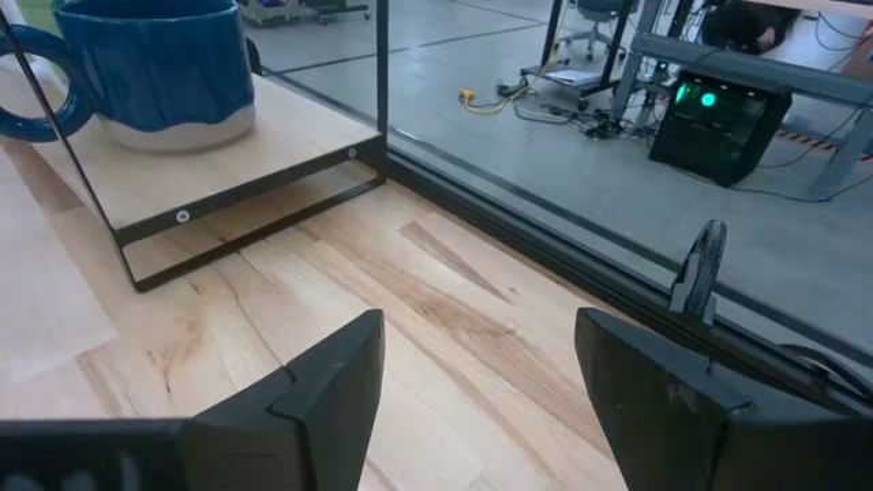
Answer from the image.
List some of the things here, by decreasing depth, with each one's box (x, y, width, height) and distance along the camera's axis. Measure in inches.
1. black computer tower: [649, 68, 142, 119], 89.9 in
2. gray workbench: [612, 0, 261, 199], 82.6 in
3. black metal shelf rack: [0, 0, 389, 292], 14.4 in
4. blue mug: [0, 0, 255, 151], 10.9 in

